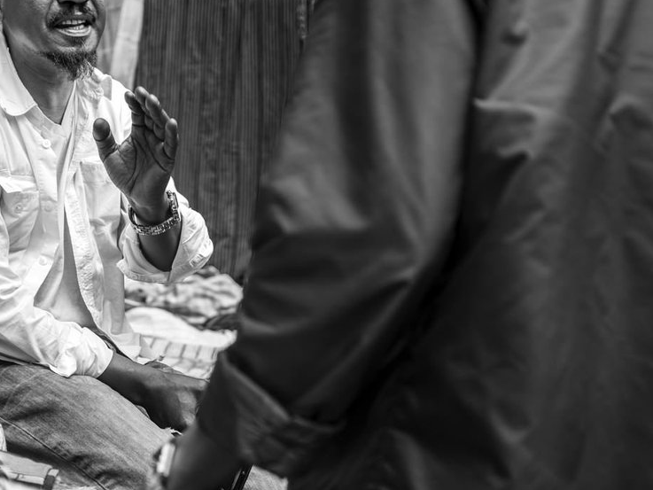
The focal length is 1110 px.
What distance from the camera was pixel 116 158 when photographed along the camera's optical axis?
8.05ft

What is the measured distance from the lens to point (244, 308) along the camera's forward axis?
1132mm

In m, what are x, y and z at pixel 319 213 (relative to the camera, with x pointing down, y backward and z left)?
(-0.03, -1.08, 0.01)

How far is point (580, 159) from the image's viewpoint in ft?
3.63

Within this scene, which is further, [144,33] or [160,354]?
[144,33]

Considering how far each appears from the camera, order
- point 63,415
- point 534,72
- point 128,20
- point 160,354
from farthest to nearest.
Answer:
1. point 128,20
2. point 160,354
3. point 63,415
4. point 534,72

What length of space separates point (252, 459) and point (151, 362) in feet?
5.27

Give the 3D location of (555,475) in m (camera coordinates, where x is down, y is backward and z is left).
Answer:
(0.23, -1.12, -0.22)

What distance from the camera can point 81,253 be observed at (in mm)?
2615

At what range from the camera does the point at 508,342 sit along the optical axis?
1.08 m

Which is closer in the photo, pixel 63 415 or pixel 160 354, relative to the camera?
pixel 63 415

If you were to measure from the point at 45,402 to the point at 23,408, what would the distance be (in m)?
0.05

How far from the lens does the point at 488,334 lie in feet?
3.56

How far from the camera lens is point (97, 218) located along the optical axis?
8.95 ft

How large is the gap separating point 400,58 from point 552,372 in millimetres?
340

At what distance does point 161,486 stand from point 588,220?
0.56 m

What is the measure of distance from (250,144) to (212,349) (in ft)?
3.33

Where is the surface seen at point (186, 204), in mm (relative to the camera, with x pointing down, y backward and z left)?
(-102, -2778, 352)

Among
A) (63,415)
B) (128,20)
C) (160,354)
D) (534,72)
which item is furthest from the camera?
(128,20)

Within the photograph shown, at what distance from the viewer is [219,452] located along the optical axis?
1.22 metres

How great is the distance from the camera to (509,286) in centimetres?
108

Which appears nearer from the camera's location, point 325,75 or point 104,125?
point 325,75

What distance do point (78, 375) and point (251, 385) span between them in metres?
1.38
